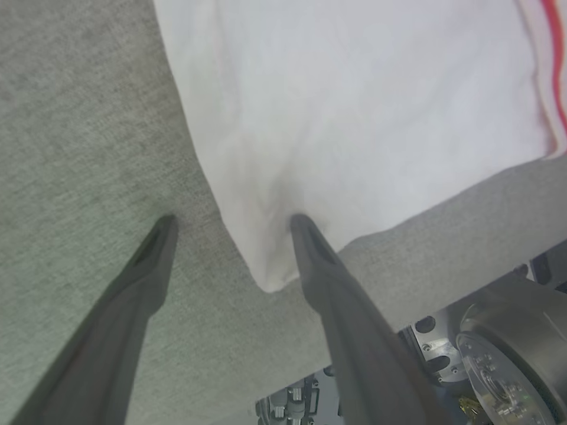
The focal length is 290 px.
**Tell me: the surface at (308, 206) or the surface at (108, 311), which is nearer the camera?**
The surface at (108, 311).

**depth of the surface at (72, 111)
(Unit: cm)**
7.8 centimetres.

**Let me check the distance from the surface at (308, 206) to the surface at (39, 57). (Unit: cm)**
9.6 centimetres.

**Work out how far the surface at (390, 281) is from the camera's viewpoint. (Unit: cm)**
12.8 centimetres.

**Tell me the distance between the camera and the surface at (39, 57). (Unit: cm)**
7.2 centimetres.

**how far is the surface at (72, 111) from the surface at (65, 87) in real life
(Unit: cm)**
0.7 centimetres.

